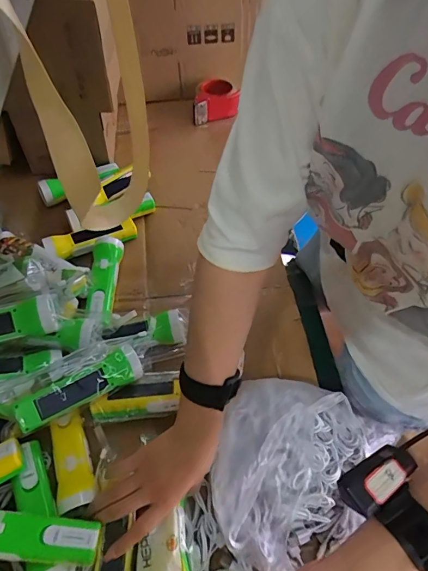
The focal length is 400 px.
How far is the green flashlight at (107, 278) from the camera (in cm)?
69.6
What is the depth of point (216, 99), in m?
0.986
